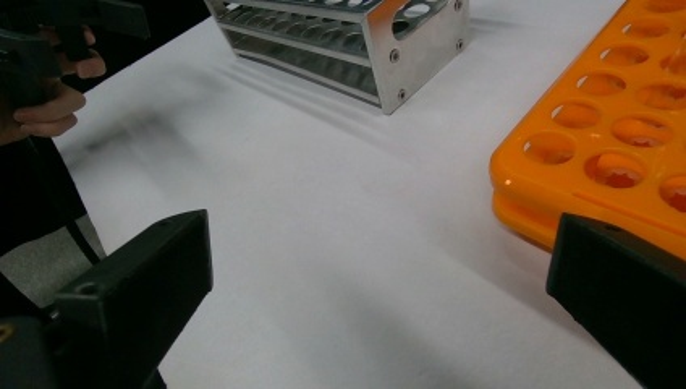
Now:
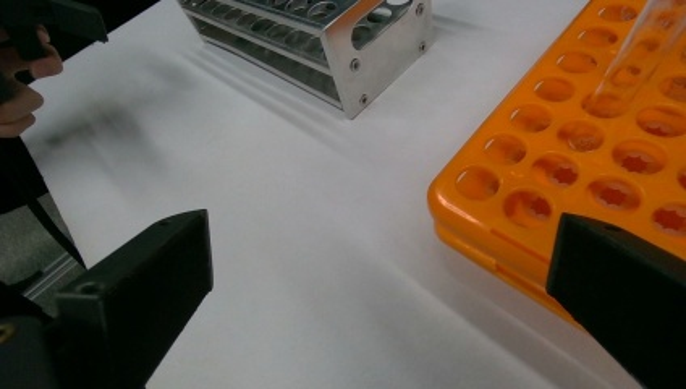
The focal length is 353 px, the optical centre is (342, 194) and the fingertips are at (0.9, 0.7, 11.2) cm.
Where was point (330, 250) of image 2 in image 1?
[372, 242]
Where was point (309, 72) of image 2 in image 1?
[344, 71]
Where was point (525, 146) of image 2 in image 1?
[599, 110]
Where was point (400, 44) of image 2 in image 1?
[438, 40]
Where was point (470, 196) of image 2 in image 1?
[541, 162]
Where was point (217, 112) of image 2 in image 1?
[250, 116]
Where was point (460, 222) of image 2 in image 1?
[532, 190]
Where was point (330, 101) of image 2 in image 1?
[367, 97]
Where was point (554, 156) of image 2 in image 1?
[637, 118]
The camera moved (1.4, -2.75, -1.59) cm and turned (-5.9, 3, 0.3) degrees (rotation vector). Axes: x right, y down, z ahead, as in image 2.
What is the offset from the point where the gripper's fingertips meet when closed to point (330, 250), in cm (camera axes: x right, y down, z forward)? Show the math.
In image 1: (372, 242)
Lens distortion: small
With the camera's turn undone = (372, 242) rotated by (5.9, -3, -0.3) degrees = (353, 205)
Disparity in y = 205 − 250 = -45 px
Pixels from centre = 205 − 194 = 11 px
Depth = (focal length × move down − pixels from centre × move ahead) / disparity = (353 × (-2.75) − 11 × (-1.59)) / (-45) = (-970.75 − (-17.49)) / (-45) = -953.26 / (-45) = 21.2 cm
Right of the camera = (x − centre x) × depth / focal length = (330 − 342) × 21.2 / 353 = -0.7 cm
Down from the camera = (y − centre y) × depth / focal length = (250 − 194) × 21.2 / 353 = 3.4 cm
From the fingertips = (right, down, depth) − fingertips = (-0.7, 3.4, 21.2) − (0.9, 0.7, 11.2) = (-1.6, 2.7, 10.0) cm
Between the fingers? no
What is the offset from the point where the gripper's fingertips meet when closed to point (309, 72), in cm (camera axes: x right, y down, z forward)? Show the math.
In image 1: (344, 71)
Lens distortion: small
With the camera's turn undone = (344, 71) rotated by (5.9, -3, -0.3) degrees = (324, 28)
Disparity in y = 28 − 72 = -44 px
Pixels from centre = 28 − 194 = -166 px
Depth = (focal length × move down − pixels from centre × move ahead) / disparity = (353 × (-2.75) − (-166) × (-1.59)) / (-44) = (-970.75 − 263.94) / (-44) = -1234.69 / (-44) = 28.1 cm
Right of the camera = (x − centre x) × depth / focal length = (309 − 342) × 28.1 / 353 = -2.6 cm
Down from the camera = (y − centre y) × depth / focal length = (72 − 194) × 28.1 / 353 = -9.7 cm
From the fingertips = (right, down, depth) − fingertips = (-2.6, -9.7, 28.1) − (0.9, 0.7, 11.2) = (-3.5, -10.4, 16.9) cm
Between the fingers? no
